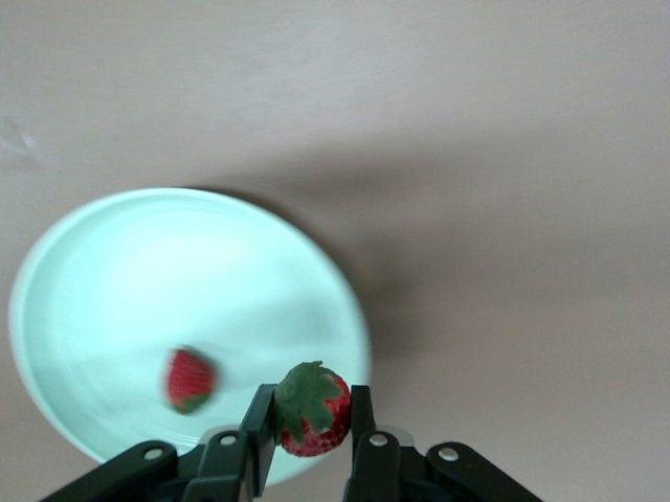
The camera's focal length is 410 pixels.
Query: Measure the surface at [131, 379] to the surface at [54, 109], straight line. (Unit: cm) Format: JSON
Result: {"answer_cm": 16.4}
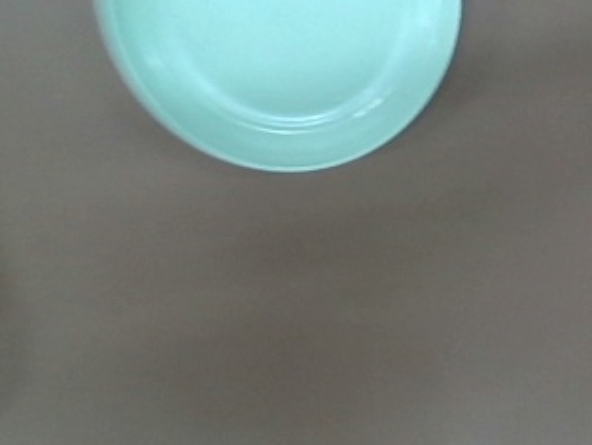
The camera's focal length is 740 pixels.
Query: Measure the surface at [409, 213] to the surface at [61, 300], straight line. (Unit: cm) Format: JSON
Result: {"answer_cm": 23.9}
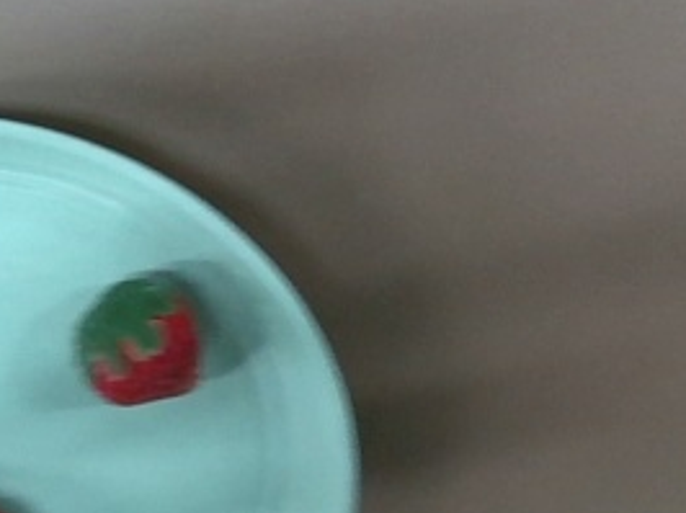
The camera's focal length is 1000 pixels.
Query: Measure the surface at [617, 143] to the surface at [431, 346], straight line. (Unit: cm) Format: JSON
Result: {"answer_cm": 7.7}
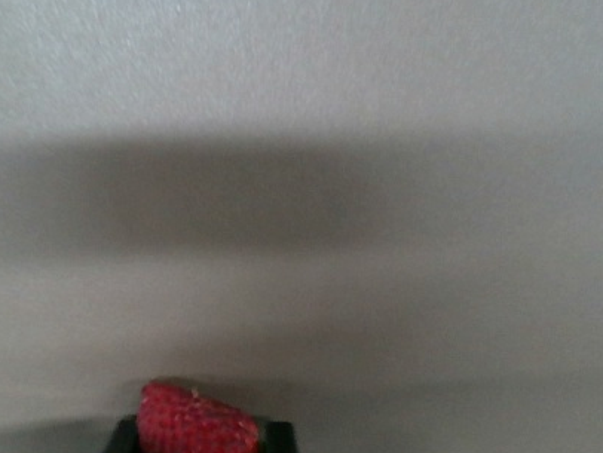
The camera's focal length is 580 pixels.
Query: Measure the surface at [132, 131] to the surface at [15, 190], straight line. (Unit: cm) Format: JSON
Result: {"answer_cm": 3.2}
